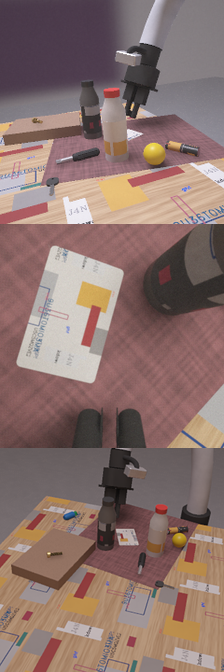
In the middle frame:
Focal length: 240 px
**distance camera the bottle at 209,269
Answer in mm.**
Around 108 mm

**Checking: how far is pixel 82,246 from my camera right now (mm)?**
Around 174 mm

**From the camera, how far is the card at 70,316 (mm)?**
Around 170 mm

**Tell which is farther away: pixel 23,248 or pixel 186,382.**
Pixel 186,382

**From this vantage point, how far off is pixel 113,263 (mm)?**
Around 179 mm

